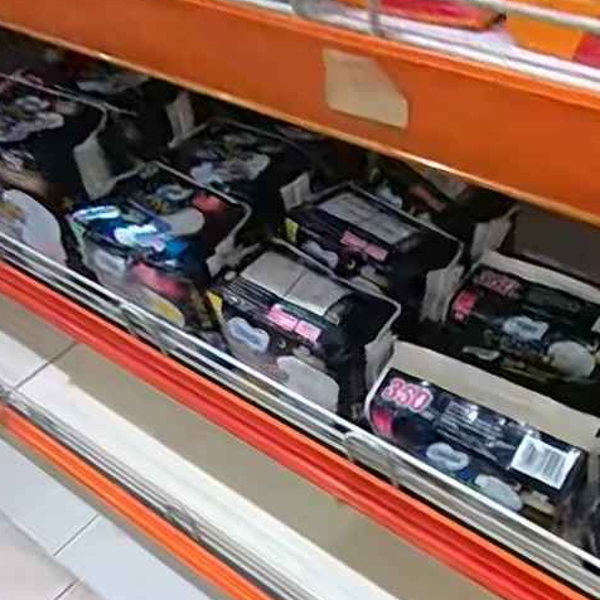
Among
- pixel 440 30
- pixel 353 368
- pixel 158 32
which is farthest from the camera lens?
pixel 353 368

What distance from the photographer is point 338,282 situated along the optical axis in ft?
1.583

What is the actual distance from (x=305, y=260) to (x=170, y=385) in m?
0.211

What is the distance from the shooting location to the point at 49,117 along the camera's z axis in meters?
0.643

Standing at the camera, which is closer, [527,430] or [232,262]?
[527,430]

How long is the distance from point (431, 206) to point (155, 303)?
22.3 centimetres

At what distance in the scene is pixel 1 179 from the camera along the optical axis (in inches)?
23.84

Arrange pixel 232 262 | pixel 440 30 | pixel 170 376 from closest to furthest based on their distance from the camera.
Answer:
1. pixel 440 30
2. pixel 232 262
3. pixel 170 376

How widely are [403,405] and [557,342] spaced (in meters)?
0.119

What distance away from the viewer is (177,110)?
636 millimetres

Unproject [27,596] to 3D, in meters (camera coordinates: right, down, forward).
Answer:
(-0.505, 0.551, 1.319)

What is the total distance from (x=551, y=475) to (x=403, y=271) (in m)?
0.177

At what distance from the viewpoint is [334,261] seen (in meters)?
0.527

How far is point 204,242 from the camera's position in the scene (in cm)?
51.1

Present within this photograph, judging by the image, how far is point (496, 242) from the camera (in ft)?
1.743

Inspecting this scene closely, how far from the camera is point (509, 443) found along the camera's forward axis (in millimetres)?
405

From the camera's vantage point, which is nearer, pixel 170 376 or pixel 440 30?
pixel 440 30

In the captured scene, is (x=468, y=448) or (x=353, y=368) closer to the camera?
(x=468, y=448)

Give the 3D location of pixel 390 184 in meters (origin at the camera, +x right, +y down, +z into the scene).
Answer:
(0.075, -0.093, 0.595)

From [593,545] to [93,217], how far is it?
0.421 meters

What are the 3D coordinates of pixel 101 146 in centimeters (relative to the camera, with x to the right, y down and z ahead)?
(-15.8, -12.1, 61.3)

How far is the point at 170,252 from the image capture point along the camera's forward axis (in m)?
0.514

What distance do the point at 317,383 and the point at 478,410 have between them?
4.51 inches
